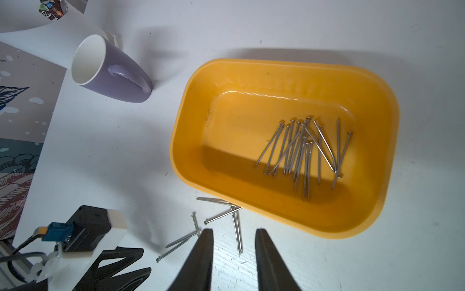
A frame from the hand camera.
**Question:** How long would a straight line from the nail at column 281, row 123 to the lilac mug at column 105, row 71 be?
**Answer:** ~10.8 inches

